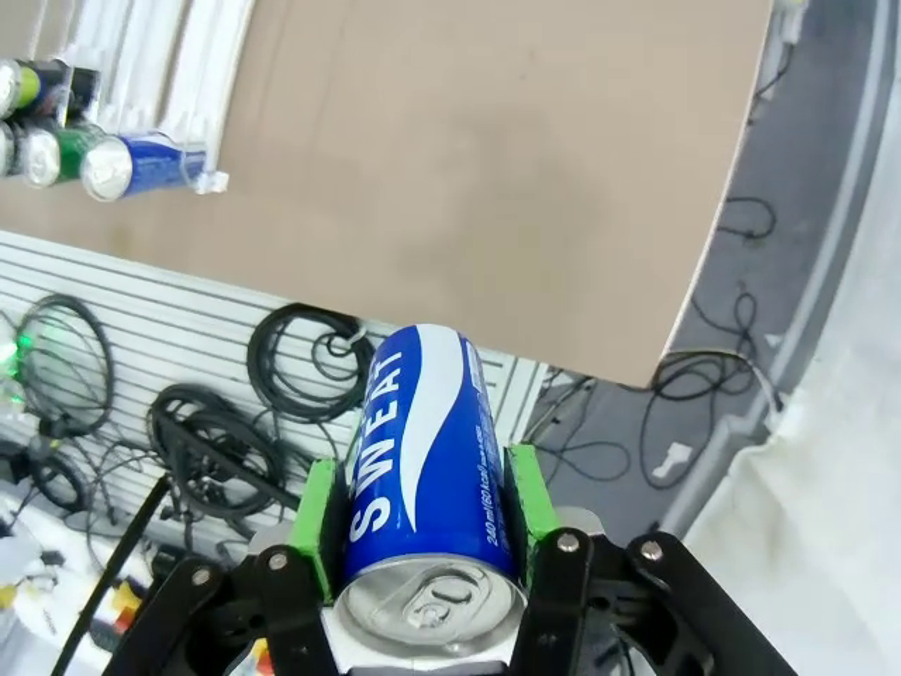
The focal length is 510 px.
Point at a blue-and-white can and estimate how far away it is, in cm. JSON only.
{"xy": [430, 562], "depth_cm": 10.7}
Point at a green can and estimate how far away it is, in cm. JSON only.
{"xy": [54, 151], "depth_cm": 30.1}
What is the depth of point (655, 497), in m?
1.708
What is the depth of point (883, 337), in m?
1.097
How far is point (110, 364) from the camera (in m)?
0.684
